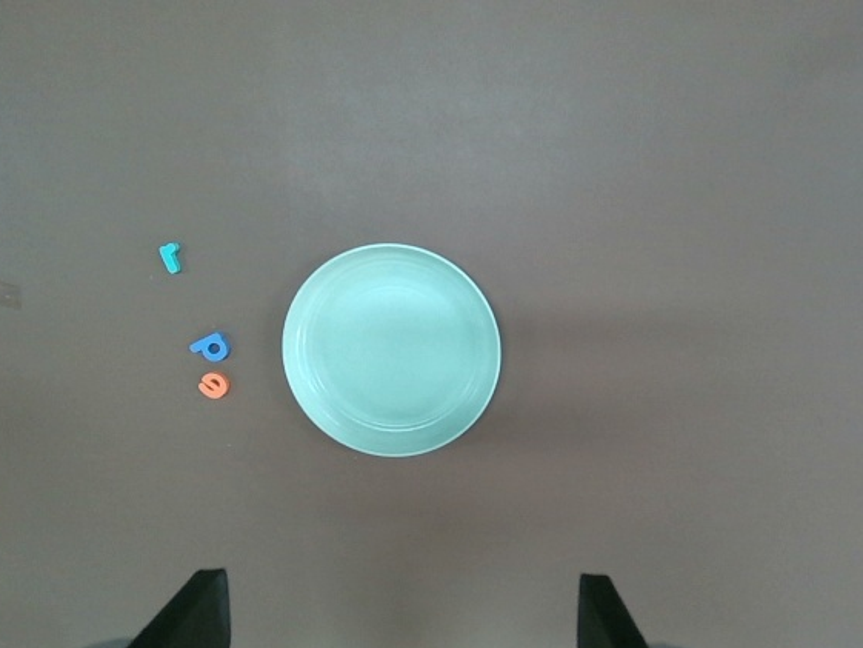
sideways move to the green plate seen at [391, 348]: Left: 1.5 inches
end effector advance needed to reach the green plate seen at [391, 348]: 16.0 inches
Up/down to aim the jaws at the green plate seen at [391, 348] (camera frame): Up
